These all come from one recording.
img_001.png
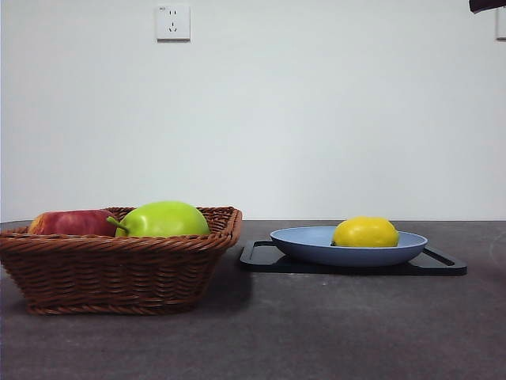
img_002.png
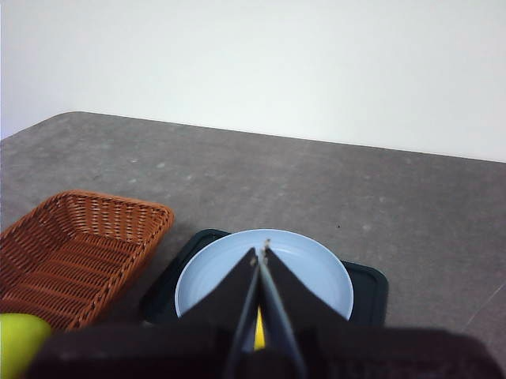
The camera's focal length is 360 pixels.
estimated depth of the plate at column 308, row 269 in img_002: 44.5 centimeters
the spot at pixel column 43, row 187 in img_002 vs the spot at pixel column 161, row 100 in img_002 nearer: the spot at pixel column 43, row 187 in img_002
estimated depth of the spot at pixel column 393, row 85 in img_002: 67.8 centimeters
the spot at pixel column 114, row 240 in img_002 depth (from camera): 50.5 centimeters
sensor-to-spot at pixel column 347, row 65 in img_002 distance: 68.7 centimeters
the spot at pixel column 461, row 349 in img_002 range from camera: 5.4 centimeters
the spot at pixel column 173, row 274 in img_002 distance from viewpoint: 45.6 centimeters
